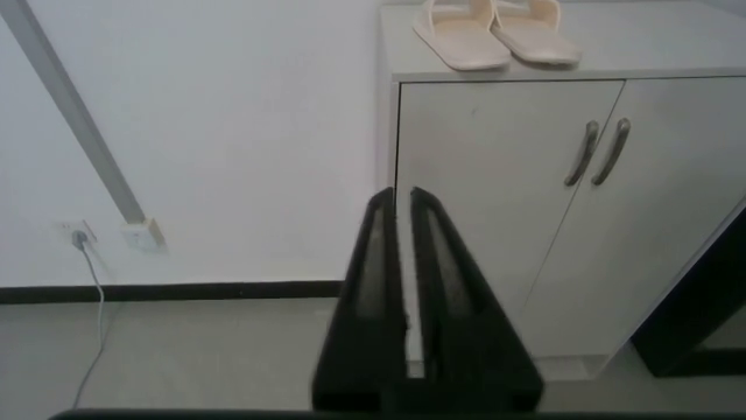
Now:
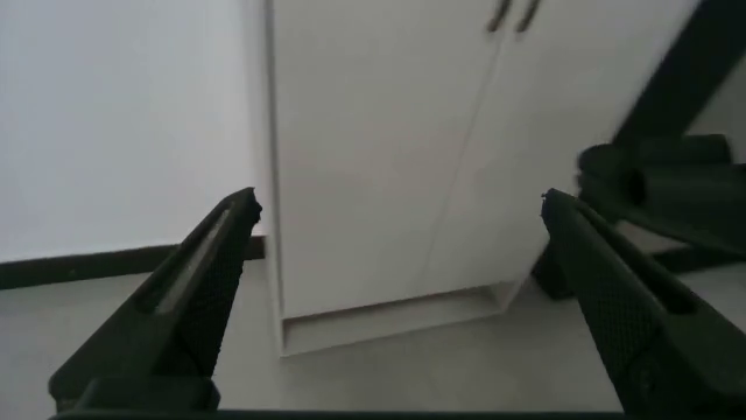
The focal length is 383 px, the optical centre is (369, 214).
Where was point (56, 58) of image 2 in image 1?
[248, 168]
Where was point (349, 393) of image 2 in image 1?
out of view
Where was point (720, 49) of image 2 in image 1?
out of view
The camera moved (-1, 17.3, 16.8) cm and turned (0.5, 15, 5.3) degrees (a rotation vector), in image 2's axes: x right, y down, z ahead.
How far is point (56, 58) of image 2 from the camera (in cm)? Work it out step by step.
Match in image 1: (248, 168)
Lens distortion: small
Without the rotation = (248, 168) rotated by (-0.5, -15, -5.3) degrees = (121, 183)
Shift in y = 183 − 58 = 125 px
Pixels from centre = 183 − 214 = -31 px
Depth = (focal length × move down − pixels from centre × move ahead) ÷ shift = (383 × 17.3 − (-31) × 16.8) ÷ 125 = (6625.9 − (-520.8)) ÷ 125 = 7146.7 ÷ 125 = 57.2 cm
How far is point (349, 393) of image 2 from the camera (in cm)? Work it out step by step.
Match in image 1: out of view, so can't triangulate
Depth ≈ 71.0 cm
